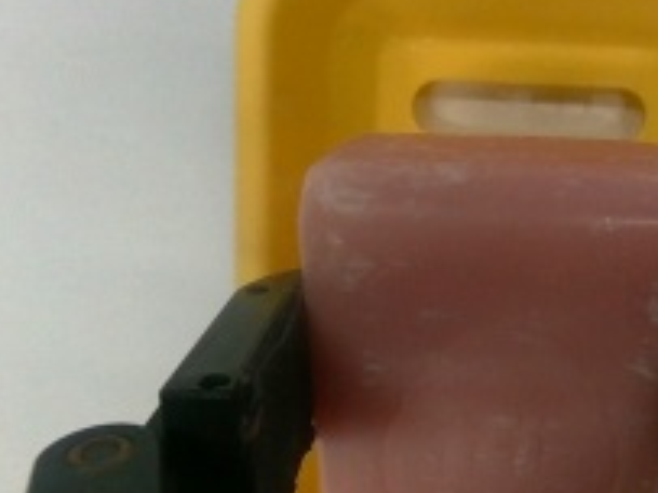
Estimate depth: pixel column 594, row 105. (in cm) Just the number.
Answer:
12.6
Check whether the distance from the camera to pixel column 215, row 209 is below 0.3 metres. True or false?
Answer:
true
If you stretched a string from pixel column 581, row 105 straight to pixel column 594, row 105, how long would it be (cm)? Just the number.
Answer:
0.2
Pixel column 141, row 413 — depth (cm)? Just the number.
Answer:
17.5
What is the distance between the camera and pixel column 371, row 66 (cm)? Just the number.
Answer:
13.3
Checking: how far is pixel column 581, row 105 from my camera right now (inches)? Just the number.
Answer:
5.0
